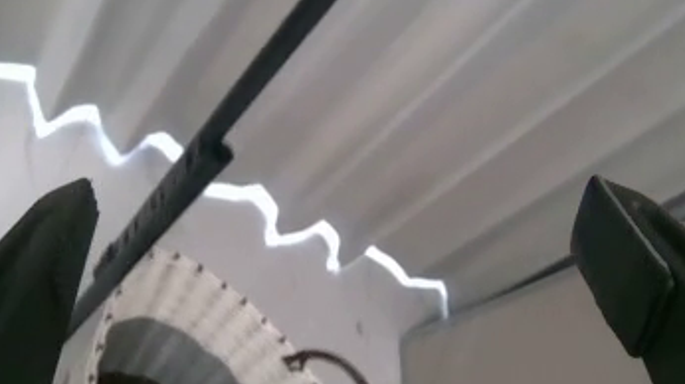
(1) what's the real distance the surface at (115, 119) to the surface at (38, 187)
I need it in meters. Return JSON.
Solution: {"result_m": 0.22}
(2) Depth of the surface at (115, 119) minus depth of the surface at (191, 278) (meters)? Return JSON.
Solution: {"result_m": 0.50}
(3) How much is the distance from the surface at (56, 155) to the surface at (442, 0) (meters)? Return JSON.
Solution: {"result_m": 0.83}
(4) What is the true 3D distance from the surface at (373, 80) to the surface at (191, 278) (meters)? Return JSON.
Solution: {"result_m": 0.61}
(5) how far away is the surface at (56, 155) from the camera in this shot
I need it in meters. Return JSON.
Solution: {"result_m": 1.30}
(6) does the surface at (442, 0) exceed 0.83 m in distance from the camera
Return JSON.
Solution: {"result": true}
